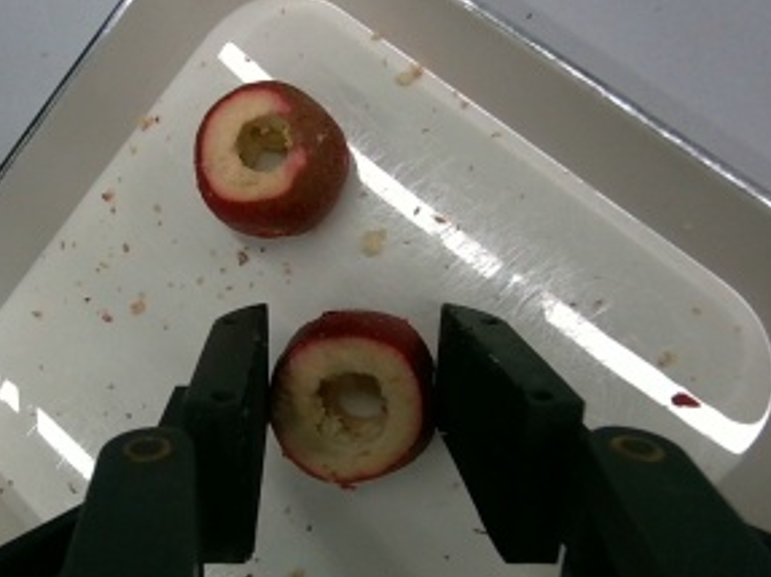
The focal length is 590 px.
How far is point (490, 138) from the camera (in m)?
0.113
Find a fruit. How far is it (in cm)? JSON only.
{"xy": [272, 156], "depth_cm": 10.9}
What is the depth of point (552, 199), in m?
0.110
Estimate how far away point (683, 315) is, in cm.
10.3
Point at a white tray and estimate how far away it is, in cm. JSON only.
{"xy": [562, 221], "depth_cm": 10.9}
